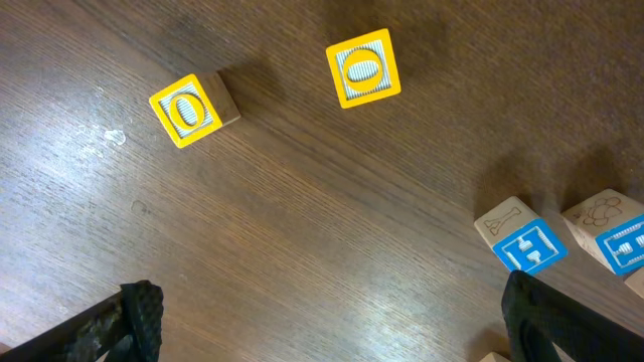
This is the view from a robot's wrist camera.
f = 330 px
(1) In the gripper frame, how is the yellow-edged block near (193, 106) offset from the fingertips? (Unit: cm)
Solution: Left: 6.6 centimetres, up: 3.3 centimetres, forward: 9.8 centimetres.
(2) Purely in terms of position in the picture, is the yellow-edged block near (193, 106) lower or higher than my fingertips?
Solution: Higher.
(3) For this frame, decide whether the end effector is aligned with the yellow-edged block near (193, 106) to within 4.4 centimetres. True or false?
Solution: False.
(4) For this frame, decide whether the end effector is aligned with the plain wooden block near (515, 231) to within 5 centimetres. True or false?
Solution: False.
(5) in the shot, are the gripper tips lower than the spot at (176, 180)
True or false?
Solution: True.
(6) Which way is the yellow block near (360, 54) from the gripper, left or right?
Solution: Right.
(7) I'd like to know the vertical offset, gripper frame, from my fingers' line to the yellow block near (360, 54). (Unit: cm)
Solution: Up: 5.8 centimetres.
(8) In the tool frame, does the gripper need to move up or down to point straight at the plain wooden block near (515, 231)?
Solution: Down.
